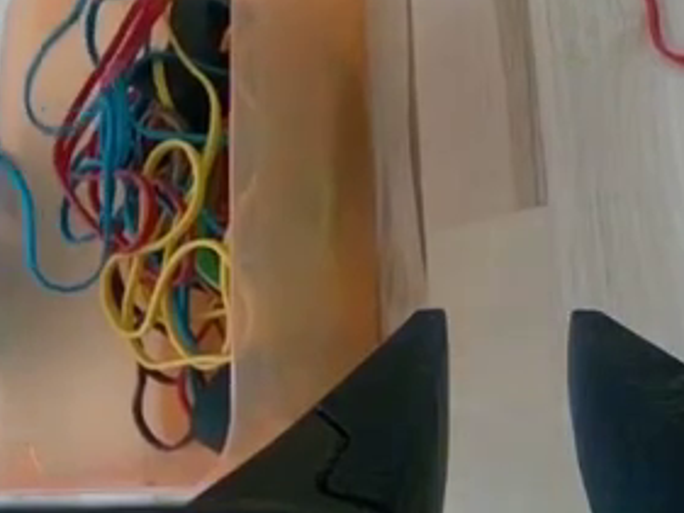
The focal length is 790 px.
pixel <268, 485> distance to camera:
6.3 centimeters.
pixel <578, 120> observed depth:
21.7 centimeters.
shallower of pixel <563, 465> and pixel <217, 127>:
Pixel <563, 465>.
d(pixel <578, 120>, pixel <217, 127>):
11.4 centimeters.
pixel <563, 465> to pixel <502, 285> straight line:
5.2 centimeters.
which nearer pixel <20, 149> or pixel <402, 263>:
Pixel <402, 263>.
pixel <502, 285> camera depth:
22.7 centimeters.
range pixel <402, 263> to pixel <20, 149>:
15.2 centimeters.
